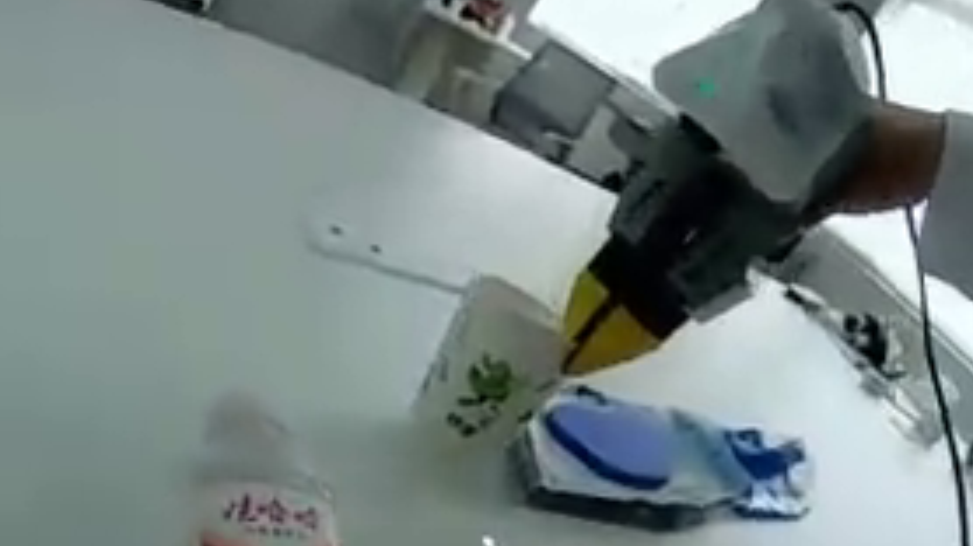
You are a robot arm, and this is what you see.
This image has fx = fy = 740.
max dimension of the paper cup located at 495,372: 80mm
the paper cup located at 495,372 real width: 55mm
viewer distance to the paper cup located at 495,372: 351mm
